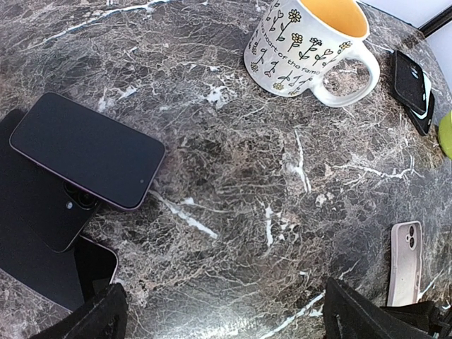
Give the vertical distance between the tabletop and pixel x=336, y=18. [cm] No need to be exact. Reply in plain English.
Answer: Measured up from the tabletop, pixel x=336, y=18 is at 9 cm.
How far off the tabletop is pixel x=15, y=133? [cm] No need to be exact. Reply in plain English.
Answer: Measured up from the tabletop, pixel x=15, y=133 is at 2 cm.
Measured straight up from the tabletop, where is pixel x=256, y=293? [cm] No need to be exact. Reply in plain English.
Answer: Relative to the tabletop, the height of pixel x=256, y=293 is 0 cm.
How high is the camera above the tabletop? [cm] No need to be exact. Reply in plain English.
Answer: The camera is 22 cm above the tabletop.
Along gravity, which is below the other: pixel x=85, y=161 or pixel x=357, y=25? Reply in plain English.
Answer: The one that's lower is pixel x=85, y=161.
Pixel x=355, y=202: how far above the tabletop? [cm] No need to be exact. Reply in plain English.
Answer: Measured up from the tabletop, pixel x=355, y=202 is at 0 cm.
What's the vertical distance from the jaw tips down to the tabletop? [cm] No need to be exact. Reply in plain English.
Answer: The fingertips are 12 cm off the tabletop.
